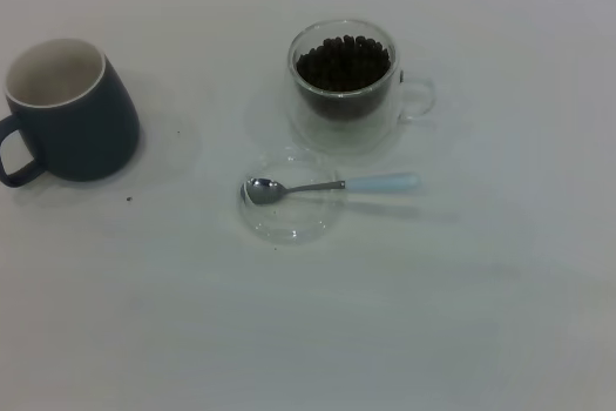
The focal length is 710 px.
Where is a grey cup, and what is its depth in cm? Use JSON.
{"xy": [70, 130], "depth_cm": 54.8}
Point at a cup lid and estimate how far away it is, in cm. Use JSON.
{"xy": [288, 222], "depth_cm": 57.1}
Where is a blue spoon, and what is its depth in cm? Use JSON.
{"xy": [331, 187], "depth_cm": 58.6}
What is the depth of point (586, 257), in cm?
54.0
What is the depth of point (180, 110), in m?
0.640
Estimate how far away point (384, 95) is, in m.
0.567
